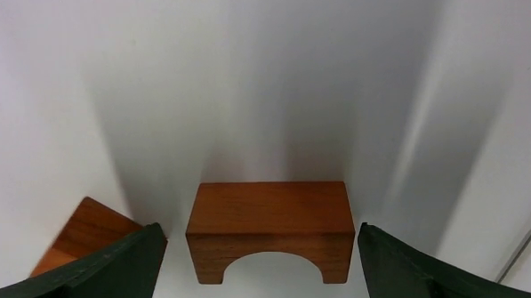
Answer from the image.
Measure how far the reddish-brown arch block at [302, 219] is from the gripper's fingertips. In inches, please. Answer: 1.2 inches.
